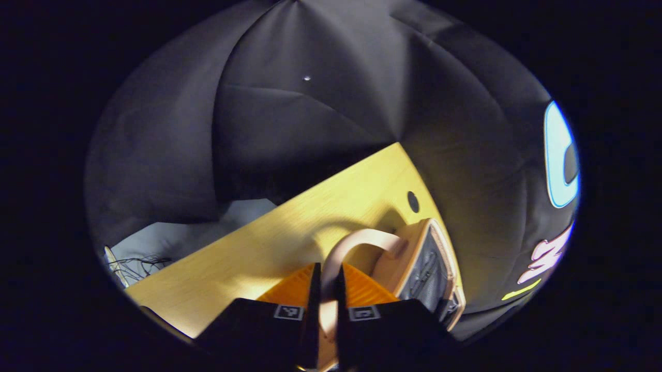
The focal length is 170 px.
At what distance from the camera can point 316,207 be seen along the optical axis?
20.2cm

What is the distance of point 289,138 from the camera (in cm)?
36.7

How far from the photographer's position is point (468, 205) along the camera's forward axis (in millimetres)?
325

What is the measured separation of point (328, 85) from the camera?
0.950ft

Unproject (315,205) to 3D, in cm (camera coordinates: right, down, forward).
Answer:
(-2.4, 2.3, 20.2)

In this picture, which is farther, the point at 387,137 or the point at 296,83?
the point at 387,137

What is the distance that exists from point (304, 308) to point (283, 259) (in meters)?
0.10

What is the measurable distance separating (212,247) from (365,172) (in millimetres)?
258

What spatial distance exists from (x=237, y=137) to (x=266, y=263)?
306mm

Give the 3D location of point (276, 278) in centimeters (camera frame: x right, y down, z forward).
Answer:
(-5.9, 10.4, 14.2)

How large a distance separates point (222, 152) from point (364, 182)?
0.32 metres

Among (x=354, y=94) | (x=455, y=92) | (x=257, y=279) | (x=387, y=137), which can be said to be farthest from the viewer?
(x=387, y=137)

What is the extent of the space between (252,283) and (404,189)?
33.8cm

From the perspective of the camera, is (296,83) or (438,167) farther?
(438,167)

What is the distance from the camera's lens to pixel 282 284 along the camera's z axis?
96mm

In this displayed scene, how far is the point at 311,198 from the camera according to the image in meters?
0.20

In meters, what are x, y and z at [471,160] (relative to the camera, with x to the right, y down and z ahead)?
(0.303, -0.073, 0.270)

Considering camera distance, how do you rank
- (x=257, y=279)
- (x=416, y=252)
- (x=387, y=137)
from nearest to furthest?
(x=257, y=279) < (x=416, y=252) < (x=387, y=137)

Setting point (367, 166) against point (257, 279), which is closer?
point (257, 279)

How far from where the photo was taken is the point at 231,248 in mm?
129

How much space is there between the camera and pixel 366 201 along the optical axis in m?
0.26

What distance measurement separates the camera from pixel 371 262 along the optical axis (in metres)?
0.21

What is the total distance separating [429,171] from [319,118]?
0.31 metres
